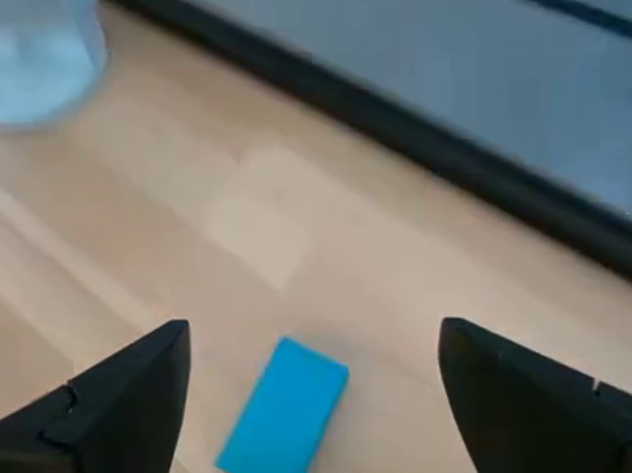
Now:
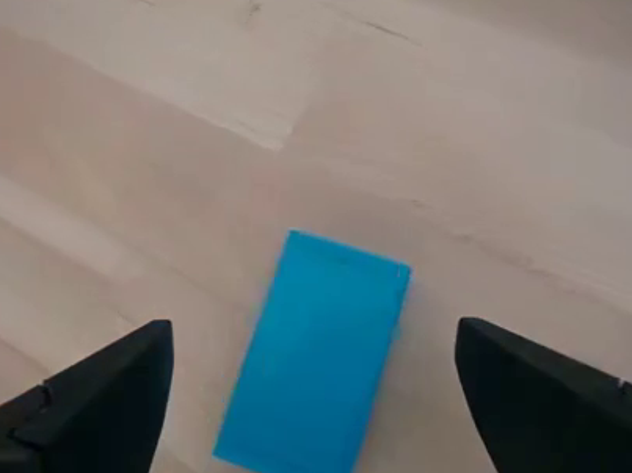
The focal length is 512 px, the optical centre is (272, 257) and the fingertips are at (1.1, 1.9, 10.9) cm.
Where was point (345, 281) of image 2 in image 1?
[310, 370]
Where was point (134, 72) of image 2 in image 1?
[202, 220]
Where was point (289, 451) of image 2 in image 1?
[262, 467]
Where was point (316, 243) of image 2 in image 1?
[296, 345]
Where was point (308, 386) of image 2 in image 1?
[280, 430]
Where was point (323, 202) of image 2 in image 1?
[303, 322]
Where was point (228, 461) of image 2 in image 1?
[222, 470]
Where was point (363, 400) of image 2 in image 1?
[311, 444]
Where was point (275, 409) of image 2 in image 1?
[258, 441]
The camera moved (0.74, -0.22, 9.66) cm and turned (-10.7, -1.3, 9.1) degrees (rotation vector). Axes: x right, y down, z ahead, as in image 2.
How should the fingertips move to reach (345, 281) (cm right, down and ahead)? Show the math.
Match in image 1: (310, 370)
Lens distortion: small, but the parallax is too slight for a reliable depth
Depth ≈ 13.2 cm
Right of the camera = (x - centre x) × depth / focal length = (345 - 272) × 13.2 / 512 = 1.9 cm
Down from the camera = (y - centre y) × depth / focal length = (281 - 257) × 13.2 / 512 = 0.6 cm
Offset = (right, down, depth) - fingertips = (1.9, 0.6, 13.2) - (1.1, 1.9, 10.9) = (0.8, -1.3, 2.3) cm
Between the fingers? no
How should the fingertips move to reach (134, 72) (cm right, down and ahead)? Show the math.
Match in image 1: (202, 220)
Lens distortion: small
Without the rotation = (202, 220) rotated by (10.7, 1.3, -9.1) degrees = (199, 133)
Parallax in x = 199 - 134 = 65 px
Pixels from centre = 199 - 272 = -73 px
Depth = (focal length × move right - pixels from centre × move ahead) / parallax = (512 × 0.74 - (-73) × 9.66) / 65 = (378.88 - (-705.18)) / 65 = 1084.06 / 65 = 16.7 cm
Right of the camera = (x - centre x) × depth / focal length = (134 - 272) × 16.7 / 512 = -4.5 cm
Down from the camera = (y - centre y) × depth / focal length = (72 - 257) × 16.7 / 512 = -6.0 cm
Offset = (right, down, depth) - fingertips = (-4.5, -6.0, 16.7) - (1.1, 1.9, 10.9) = (-5.6, -7.9, 5.8) cm
Between the fingers? no
